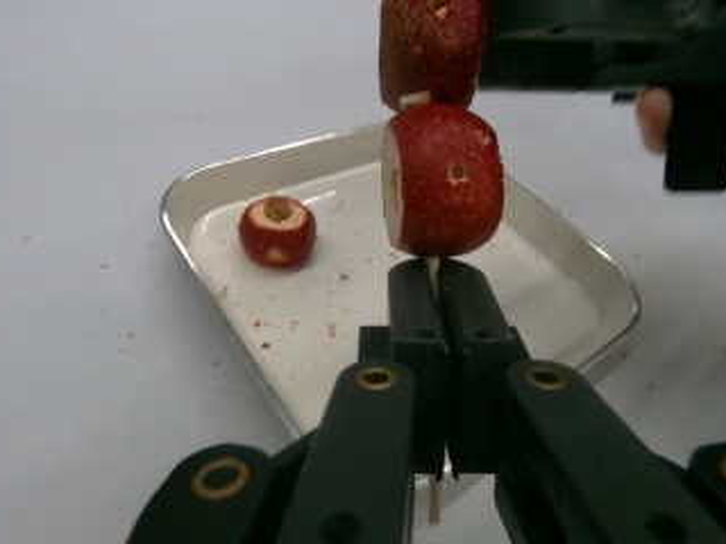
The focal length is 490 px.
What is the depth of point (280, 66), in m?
0.312
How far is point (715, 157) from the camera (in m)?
0.144
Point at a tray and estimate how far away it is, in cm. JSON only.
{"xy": [296, 311], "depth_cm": 18.0}
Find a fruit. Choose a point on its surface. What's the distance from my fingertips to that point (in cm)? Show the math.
Where the fingertips would meet: pixel (423, 304), depth ≈ 11.4 cm
Fruit: pixel (443, 171), depth ≈ 8.4 cm
Forward = object depth - fingertip depth = 8.4 - 11.4 = -3.0 cm
Right of the fingertips ≈ 0.1 cm
Down from the fingertips ≈ -2.5 cm
Distance = √(forward² + right² + down²) = √((-3.0)² + 0.1² + (-2.5)²) = 3.9 cm
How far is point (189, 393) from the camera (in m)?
0.154
